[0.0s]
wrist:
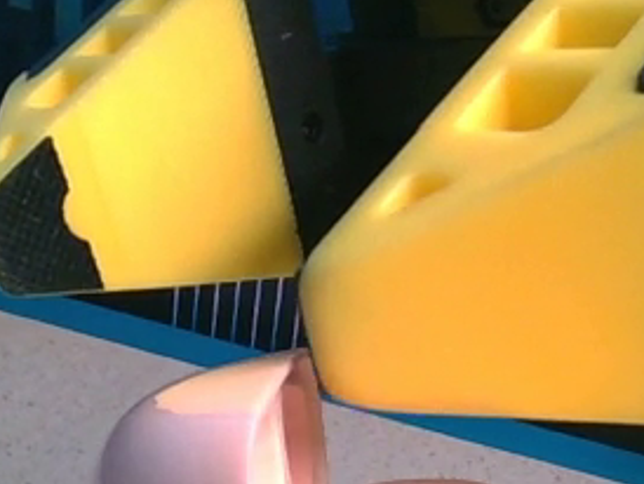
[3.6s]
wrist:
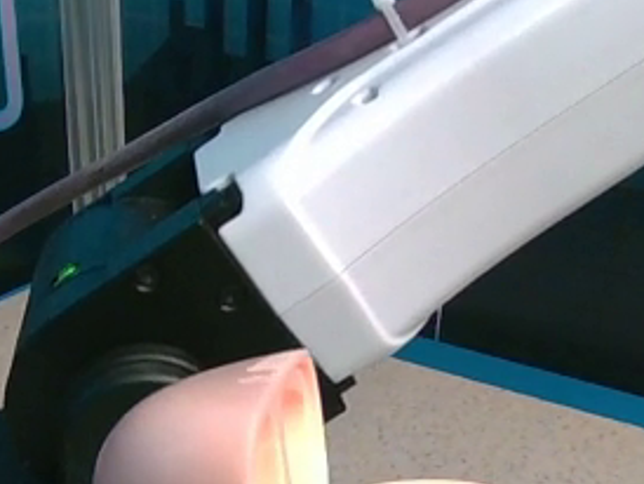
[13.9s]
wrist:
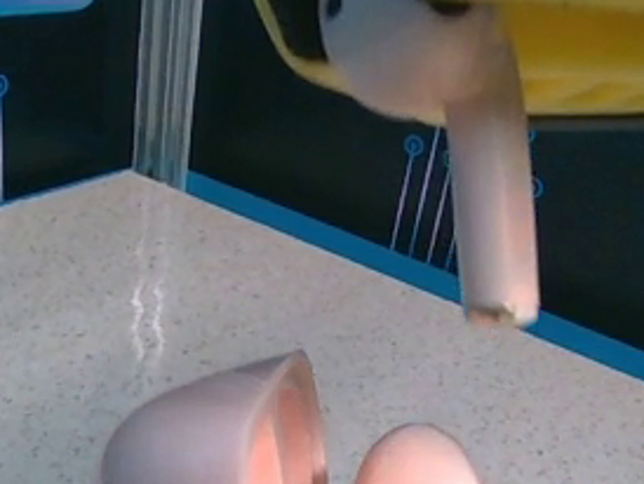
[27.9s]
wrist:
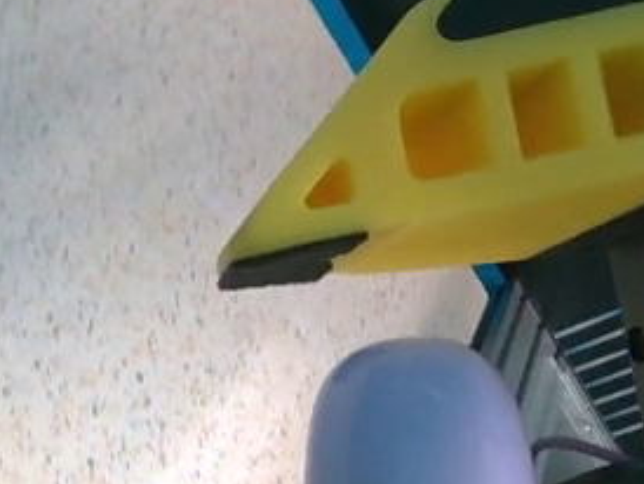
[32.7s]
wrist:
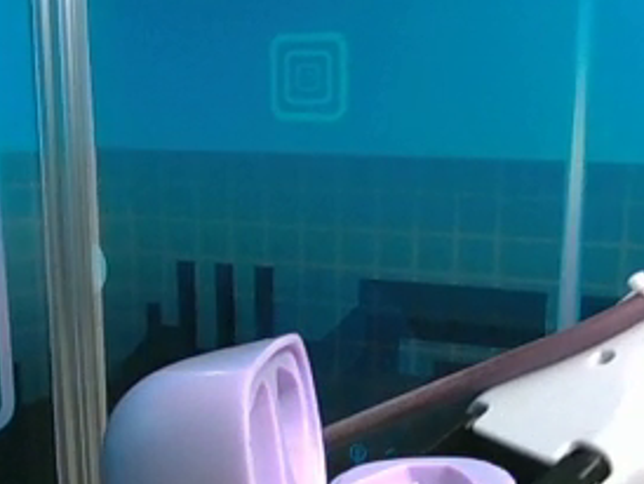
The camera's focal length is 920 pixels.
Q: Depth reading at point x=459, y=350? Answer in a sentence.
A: From where the picture was taken, point x=459, y=350 is about 31.6 inches away.
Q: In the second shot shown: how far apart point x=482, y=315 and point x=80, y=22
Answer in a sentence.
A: Point x=80, y=22 lies at a distance from point x=482, y=315 of about 17.7 inches.
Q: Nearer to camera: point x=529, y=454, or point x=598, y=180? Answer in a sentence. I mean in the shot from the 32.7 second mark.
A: Of point x=529, y=454 and point x=598, y=180, the lower depth value goes to point x=529, y=454.
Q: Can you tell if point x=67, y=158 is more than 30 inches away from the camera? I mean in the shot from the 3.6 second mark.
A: Yes.
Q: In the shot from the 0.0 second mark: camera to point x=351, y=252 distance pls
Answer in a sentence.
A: Point x=351, y=252 appears at a camera distance of 3.2 inches.
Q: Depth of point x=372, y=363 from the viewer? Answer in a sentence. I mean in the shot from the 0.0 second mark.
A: Point x=372, y=363 sits 3.3 inches from the camera.
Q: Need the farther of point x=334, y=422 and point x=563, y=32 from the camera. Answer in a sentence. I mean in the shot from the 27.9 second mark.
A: Checking point x=334, y=422 against point x=563, y=32, the farther from the camera turns out to be point x=563, y=32.
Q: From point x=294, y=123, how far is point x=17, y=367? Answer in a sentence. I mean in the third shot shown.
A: distance from point x=294, y=123 to point x=17, y=367 is roughly 14.7 inches
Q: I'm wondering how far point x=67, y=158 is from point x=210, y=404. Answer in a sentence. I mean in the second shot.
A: The direct distance between point x=210, y=404 and point x=67, y=158 works out to 35.0 inches.
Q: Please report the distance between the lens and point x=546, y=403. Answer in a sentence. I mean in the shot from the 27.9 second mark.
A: The scene depth at point x=546, y=403 is 27.3 inches.
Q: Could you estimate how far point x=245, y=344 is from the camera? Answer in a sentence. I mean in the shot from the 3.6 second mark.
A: Seen from the camera, point x=245, y=344 lies at a depth of 7.8 inches.
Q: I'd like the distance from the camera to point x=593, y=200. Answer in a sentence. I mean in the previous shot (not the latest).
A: The camera's distance to point x=593, y=200 comes out to 4.5 inches.
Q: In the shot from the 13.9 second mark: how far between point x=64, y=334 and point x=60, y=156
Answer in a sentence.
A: The segment joining point x=64, y=334 and point x=60, y=156 has a length of 11.1 inches.
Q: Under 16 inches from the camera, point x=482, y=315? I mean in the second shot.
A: No.
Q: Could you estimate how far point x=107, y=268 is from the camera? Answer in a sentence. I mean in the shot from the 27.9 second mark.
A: Point x=107, y=268 is at a depth of 15.3 inches.
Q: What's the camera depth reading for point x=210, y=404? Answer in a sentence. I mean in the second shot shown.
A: The distance from the camera to point x=210, y=404 is 2.7 inches.
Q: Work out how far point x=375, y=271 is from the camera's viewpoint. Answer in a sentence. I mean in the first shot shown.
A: The scene depth at point x=375, y=271 is 3.2 inches.
